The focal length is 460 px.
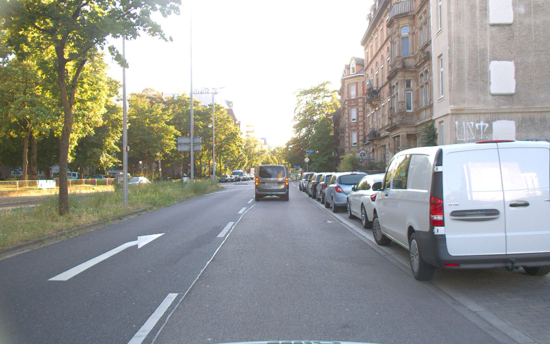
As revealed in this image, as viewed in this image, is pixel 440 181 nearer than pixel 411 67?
Yes

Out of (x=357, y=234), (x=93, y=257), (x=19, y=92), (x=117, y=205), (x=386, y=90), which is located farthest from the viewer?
(x=386, y=90)

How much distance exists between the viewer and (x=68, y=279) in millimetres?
6534

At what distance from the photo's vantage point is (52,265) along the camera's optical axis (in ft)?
24.8

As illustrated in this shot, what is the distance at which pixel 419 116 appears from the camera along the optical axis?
31972 mm

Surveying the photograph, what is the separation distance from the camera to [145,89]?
78.8 m

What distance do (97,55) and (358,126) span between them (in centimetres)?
6028

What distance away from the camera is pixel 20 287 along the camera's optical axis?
607cm

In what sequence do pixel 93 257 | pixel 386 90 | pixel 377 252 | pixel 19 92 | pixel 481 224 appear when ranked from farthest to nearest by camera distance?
pixel 386 90
pixel 19 92
pixel 377 252
pixel 93 257
pixel 481 224

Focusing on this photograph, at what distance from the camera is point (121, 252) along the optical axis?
343 inches

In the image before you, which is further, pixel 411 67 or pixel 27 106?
pixel 27 106

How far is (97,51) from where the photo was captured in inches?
534

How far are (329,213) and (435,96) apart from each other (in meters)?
14.0

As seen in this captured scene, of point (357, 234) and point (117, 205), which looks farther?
point (117, 205)

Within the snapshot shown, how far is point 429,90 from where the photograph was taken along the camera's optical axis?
29.4 m

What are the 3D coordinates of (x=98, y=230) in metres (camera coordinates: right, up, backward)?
(-4.62, -1.50, -11.84)

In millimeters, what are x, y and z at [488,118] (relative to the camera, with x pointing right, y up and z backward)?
(11510, 2647, -25474)

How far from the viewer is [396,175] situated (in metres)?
8.44

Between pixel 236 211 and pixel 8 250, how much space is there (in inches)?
387

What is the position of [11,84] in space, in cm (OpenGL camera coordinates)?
(-2109, 638, -3645)

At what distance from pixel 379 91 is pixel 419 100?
14468 millimetres

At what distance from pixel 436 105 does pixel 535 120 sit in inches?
211

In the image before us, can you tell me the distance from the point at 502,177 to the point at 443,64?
22.2 meters
